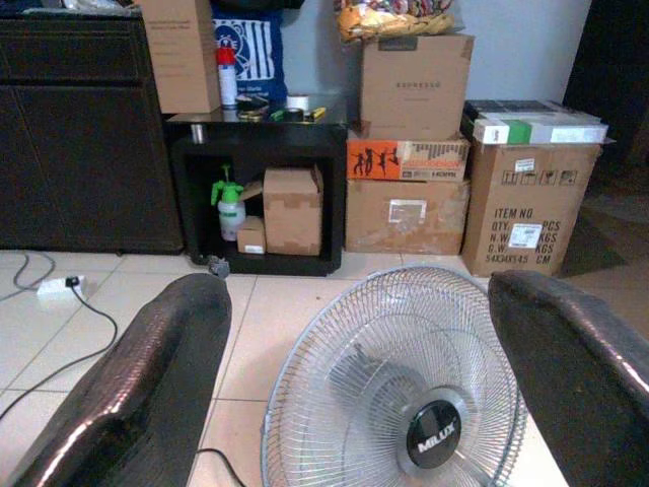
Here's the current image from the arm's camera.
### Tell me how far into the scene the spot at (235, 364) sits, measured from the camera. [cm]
99.1 cm

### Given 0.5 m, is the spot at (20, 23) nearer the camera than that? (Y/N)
N

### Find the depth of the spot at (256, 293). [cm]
120.8 cm

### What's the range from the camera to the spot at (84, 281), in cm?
124.9 cm

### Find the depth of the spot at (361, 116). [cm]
124.0 cm

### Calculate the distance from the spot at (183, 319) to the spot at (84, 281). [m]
1.380 m

